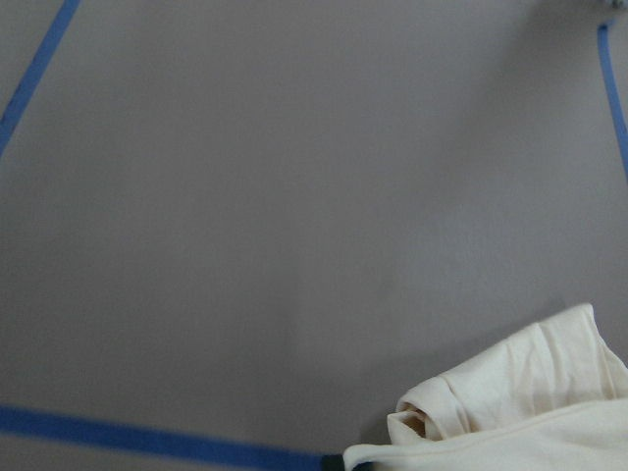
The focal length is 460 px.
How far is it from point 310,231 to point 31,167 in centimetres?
15.1

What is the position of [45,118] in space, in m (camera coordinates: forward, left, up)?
(0.253, 0.149, 0.067)

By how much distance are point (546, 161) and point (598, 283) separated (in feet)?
0.28

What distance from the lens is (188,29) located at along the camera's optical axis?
0.29m

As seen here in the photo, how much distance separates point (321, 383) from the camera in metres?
0.22

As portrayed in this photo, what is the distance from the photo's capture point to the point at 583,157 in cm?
30.5

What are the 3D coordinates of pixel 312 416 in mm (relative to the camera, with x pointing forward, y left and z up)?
(214, 1, -84)

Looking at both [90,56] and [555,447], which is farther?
[90,56]

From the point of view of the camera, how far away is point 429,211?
26.8 centimetres

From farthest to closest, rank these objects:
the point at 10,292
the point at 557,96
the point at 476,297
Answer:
1. the point at 557,96
2. the point at 476,297
3. the point at 10,292

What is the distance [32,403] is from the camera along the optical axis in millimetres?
198

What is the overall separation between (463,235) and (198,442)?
17.7cm

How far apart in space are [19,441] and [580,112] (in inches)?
15.00

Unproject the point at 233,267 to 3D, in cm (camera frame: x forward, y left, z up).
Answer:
(23.6, 4.2, -1.5)

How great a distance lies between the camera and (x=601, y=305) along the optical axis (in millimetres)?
259

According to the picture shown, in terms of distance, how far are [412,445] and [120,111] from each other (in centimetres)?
23.7

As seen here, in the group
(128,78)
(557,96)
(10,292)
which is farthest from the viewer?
(557,96)

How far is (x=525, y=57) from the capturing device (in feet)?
1.09

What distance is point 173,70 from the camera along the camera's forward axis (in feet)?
0.92

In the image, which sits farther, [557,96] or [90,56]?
[557,96]

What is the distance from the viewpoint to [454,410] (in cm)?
22.0

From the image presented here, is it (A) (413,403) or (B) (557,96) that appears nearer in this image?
(A) (413,403)

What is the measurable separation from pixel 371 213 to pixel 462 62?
14.4 cm
